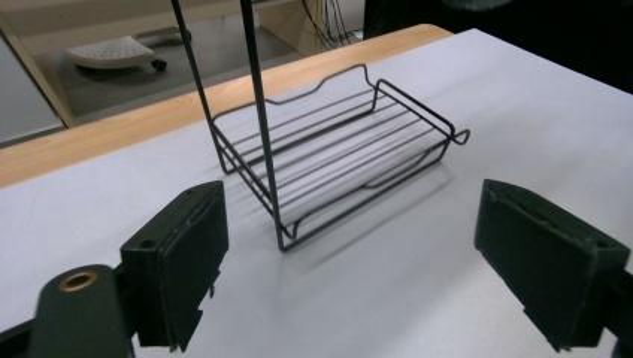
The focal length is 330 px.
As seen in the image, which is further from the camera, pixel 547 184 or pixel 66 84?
pixel 66 84

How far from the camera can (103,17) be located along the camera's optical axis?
1113 millimetres

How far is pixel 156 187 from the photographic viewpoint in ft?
0.998

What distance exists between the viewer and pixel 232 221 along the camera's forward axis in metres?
0.281

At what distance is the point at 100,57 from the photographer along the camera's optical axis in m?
1.489

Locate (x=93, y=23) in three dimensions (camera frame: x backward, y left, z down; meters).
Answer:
(-1.108, 0.771, -0.539)

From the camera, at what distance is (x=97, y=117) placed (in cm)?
136.1

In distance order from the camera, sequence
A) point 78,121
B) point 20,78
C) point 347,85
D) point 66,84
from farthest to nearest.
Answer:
1. point 66,84
2. point 78,121
3. point 20,78
4. point 347,85

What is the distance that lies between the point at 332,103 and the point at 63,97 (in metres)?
1.414

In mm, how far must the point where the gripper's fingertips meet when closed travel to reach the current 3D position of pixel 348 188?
199

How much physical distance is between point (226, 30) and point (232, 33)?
0.204ft

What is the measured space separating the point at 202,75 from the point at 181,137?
1411 millimetres

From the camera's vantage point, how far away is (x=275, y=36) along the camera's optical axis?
77.51 inches

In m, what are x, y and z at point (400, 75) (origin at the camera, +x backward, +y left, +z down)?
(-0.464, -0.120, -0.149)

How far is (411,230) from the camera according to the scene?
280mm

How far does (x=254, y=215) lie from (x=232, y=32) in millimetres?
1991

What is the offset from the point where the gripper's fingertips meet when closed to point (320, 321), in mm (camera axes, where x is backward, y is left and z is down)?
(-112, 7, 92)

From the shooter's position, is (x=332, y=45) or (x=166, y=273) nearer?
(x=166, y=273)

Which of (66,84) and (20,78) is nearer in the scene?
(20,78)

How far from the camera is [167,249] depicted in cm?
6.4

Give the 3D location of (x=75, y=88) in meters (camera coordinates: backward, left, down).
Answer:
(-1.499, 1.127, -0.423)

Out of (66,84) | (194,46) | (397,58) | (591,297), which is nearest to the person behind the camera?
(591,297)

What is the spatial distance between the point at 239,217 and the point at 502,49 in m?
0.514

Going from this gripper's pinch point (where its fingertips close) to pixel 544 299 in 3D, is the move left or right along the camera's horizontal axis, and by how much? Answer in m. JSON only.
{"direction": "right", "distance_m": 0.040}

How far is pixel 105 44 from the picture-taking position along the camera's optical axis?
1.578 meters

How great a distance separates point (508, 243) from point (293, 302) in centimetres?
18.2

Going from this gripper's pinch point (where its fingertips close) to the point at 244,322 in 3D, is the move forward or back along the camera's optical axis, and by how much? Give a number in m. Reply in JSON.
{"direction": "forward", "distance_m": 0.109}
